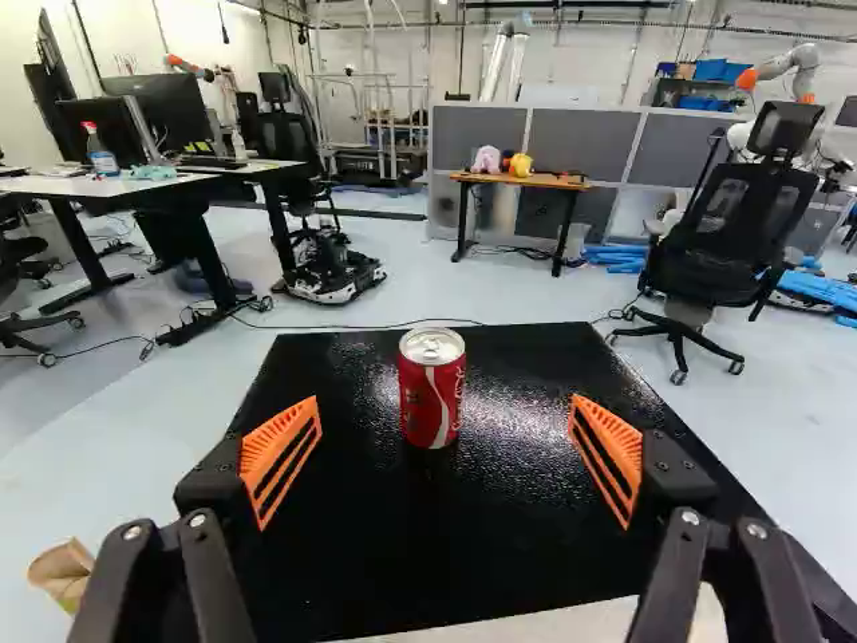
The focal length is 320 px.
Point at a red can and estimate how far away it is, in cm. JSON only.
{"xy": [431, 389], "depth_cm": 25.1}
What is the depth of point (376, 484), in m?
0.271
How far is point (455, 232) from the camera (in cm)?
326.5
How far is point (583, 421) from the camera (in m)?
0.163
